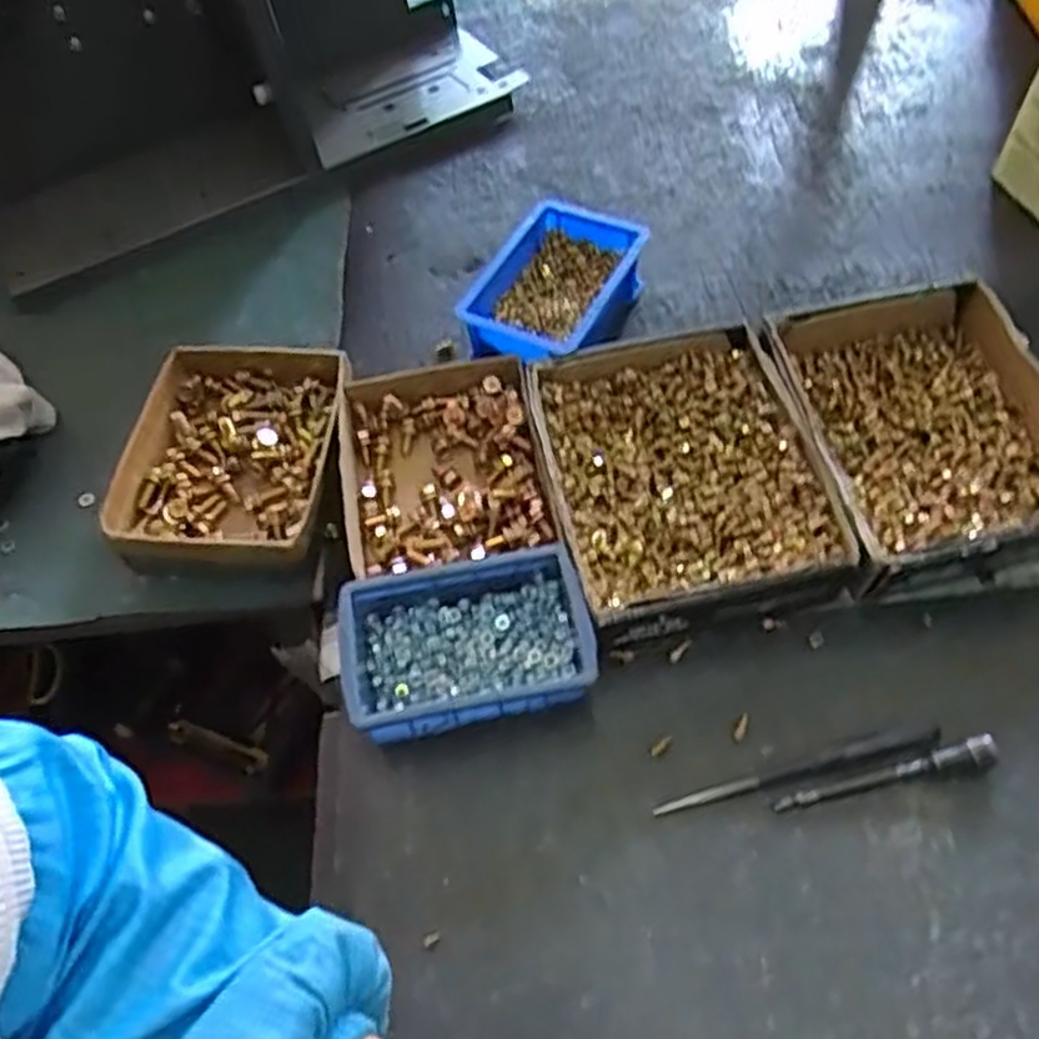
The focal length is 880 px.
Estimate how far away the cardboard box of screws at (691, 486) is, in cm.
58.6
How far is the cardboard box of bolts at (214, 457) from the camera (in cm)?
62.8
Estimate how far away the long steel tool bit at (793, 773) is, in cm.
50.8
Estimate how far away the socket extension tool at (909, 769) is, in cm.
50.2
